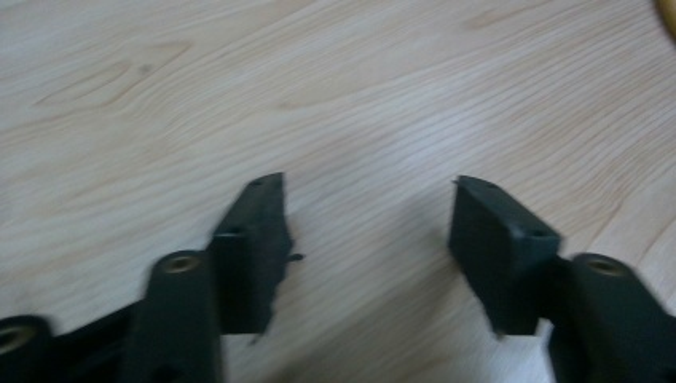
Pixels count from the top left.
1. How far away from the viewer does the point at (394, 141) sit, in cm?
12.5 cm.
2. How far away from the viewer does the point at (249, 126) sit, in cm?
12.8 cm.
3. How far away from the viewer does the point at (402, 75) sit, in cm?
13.9 cm.
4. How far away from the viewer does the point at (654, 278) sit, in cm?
10.4 cm.
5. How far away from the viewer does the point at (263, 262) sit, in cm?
7.3 cm.
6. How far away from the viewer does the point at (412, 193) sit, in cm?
11.6 cm.
